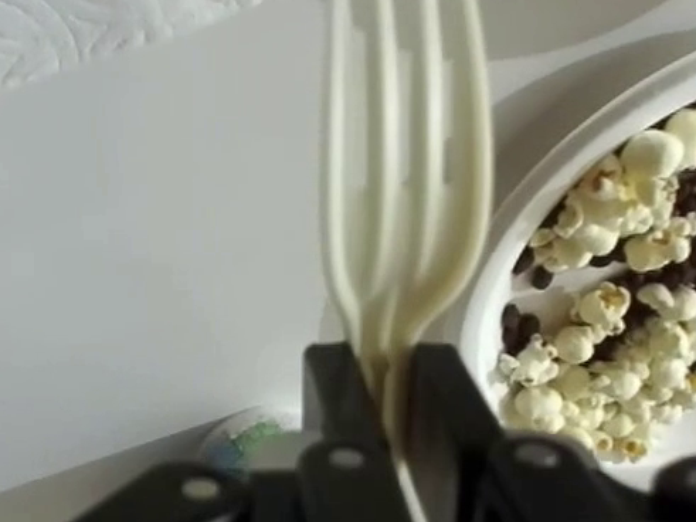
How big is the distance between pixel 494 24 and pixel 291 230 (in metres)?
0.094

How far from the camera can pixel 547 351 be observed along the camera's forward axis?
39.9cm

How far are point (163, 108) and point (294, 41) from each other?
0.144ft

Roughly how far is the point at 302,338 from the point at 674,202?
0.137 metres

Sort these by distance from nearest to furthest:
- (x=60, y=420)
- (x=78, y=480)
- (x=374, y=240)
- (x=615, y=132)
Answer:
1. (x=374, y=240)
2. (x=615, y=132)
3. (x=60, y=420)
4. (x=78, y=480)

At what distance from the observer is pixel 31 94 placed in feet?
0.977

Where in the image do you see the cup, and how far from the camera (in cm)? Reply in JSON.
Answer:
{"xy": [251, 437], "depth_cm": 40.9}

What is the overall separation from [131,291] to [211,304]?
31 millimetres

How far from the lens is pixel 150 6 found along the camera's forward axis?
28.9 cm

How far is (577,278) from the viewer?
15.28 inches

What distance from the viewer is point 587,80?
0.349 m

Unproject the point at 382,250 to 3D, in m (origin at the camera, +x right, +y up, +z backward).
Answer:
(0.005, 0.002, -0.168)

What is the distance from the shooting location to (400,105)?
169 millimetres

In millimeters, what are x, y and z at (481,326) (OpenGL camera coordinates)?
(44, -23, -362)

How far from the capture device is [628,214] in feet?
1.135

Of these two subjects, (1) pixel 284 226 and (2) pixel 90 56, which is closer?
(2) pixel 90 56

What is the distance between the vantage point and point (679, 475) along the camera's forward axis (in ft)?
0.417

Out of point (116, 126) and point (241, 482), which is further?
point (116, 126)
